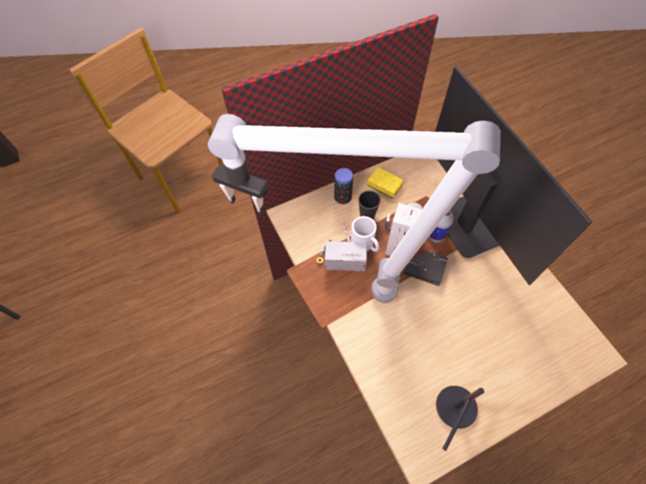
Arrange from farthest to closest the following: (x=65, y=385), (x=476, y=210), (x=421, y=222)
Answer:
(x=65, y=385), (x=476, y=210), (x=421, y=222)

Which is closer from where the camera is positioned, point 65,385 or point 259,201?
point 259,201

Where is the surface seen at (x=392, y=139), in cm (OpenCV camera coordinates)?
(12.5, -18.5, 80.3)

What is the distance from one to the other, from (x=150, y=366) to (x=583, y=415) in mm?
2136

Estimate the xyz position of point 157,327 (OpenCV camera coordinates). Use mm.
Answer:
(-879, 458, 2356)

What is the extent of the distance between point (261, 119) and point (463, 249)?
0.796m

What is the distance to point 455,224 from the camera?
1523 mm

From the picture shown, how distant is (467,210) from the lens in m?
1.442

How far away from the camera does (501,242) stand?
54.07 inches

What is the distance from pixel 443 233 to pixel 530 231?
288 millimetres

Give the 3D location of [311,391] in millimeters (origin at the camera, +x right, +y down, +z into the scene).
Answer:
(-58, 739, 2185)

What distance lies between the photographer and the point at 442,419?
1222 millimetres

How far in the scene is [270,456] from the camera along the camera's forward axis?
2045mm

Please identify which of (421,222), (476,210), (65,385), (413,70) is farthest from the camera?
(65,385)

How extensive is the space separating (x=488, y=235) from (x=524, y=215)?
286 millimetres

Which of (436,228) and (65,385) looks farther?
(65,385)

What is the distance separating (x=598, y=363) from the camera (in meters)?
1.299

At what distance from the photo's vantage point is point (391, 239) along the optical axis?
1387 millimetres

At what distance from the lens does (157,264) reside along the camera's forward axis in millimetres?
2541

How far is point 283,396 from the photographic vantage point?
2175 millimetres

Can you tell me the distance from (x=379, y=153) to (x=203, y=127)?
1843 millimetres

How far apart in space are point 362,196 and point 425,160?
0.344 metres

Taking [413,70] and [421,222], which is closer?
[421,222]
